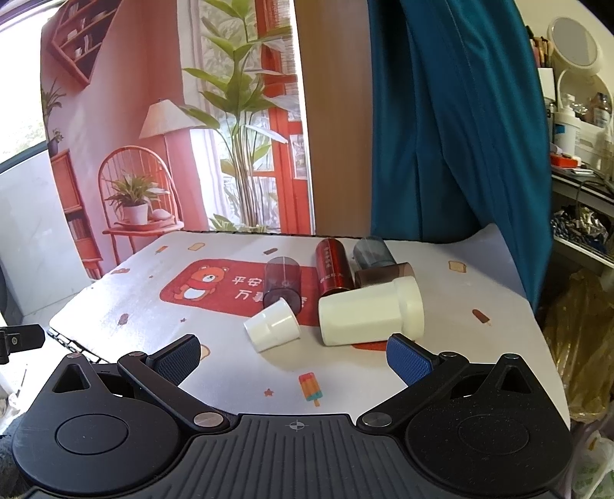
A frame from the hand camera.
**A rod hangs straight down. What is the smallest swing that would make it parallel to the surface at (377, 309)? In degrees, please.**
46

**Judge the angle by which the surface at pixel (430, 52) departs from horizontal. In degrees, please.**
80

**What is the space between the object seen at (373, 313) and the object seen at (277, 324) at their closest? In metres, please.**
0.030

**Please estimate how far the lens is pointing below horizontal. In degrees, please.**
27

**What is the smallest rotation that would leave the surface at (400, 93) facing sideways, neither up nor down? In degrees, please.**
4

